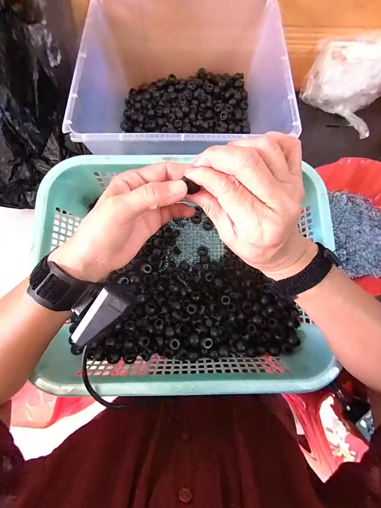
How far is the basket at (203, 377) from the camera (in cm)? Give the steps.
Opposite edges: (32, 248), (333, 248)
Physical span ~ 43.9 cm
Apparent span = 333 - 32 = 301 px
Focal length ~ 200 px
Distance = focal length * physical span / apparent span = 200 * 43.9 / 301 = 29.2 cm
